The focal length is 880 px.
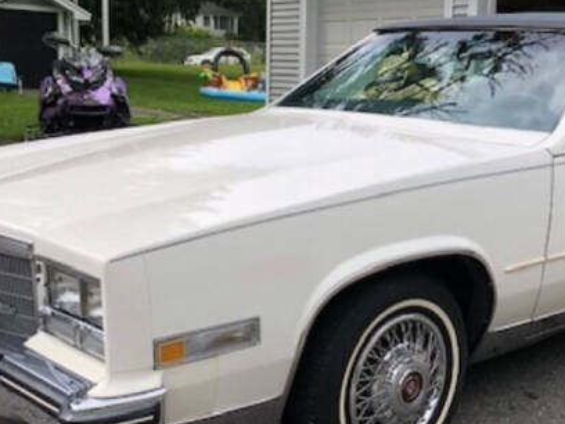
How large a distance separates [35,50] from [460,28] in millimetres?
22686

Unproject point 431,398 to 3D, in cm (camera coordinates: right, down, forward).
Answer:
(54, 68, 316)

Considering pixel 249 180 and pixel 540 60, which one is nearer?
pixel 249 180

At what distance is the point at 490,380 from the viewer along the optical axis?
13.1 feet

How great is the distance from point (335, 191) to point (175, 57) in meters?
51.5

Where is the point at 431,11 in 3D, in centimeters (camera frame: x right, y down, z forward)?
(192, -257, 1137)

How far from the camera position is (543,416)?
3.60 m

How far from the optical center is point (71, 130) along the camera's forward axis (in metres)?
9.75

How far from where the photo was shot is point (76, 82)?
31.5ft

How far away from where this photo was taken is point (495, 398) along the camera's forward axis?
3.79m

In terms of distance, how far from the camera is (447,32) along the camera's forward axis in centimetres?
431

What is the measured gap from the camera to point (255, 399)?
2.64 metres

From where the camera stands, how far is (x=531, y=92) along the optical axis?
3.71m

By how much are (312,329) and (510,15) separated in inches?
90.3

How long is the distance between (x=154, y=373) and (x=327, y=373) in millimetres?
595

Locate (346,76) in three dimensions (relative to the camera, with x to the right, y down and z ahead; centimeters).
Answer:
(33, -69, 453)

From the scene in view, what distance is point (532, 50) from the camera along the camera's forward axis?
3.92m

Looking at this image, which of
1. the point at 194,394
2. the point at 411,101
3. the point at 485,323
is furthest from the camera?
the point at 411,101

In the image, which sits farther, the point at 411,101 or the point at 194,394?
the point at 411,101

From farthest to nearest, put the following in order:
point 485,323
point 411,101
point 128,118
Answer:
1. point 128,118
2. point 411,101
3. point 485,323

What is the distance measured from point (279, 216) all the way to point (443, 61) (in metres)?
1.86

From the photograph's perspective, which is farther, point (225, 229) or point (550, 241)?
point (550, 241)

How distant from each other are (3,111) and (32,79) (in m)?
8.47
